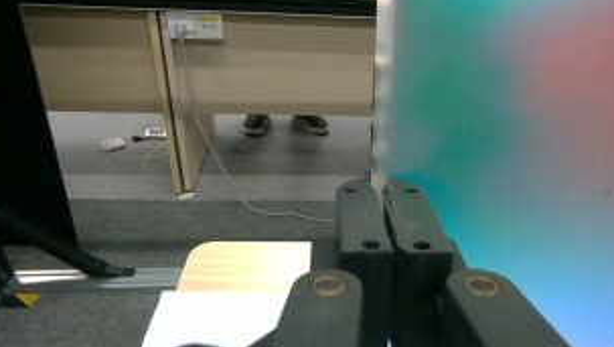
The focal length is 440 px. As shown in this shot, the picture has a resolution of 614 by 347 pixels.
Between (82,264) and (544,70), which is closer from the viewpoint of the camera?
(544,70)

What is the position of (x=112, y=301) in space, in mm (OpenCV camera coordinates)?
(-538, 356, 1251)

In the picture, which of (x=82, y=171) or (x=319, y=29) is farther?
(x=82, y=171)

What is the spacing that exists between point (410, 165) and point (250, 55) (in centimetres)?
153.8

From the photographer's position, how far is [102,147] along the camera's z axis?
2.103m

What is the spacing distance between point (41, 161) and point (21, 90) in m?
0.184

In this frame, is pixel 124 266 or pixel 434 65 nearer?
pixel 434 65

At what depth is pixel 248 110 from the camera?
1.694m

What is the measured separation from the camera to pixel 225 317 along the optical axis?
369mm

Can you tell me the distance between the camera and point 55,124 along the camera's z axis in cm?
229.5

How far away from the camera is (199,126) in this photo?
1.907m

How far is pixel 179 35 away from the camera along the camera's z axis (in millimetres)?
1525

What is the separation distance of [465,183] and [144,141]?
2.210m

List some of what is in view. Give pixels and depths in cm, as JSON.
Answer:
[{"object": "case", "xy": [540, 132], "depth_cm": 11.7}]

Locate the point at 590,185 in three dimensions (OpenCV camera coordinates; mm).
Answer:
(83, 3, 122)

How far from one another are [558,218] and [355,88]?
1.601m

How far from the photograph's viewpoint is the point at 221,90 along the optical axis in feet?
5.400

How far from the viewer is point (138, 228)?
1.572m
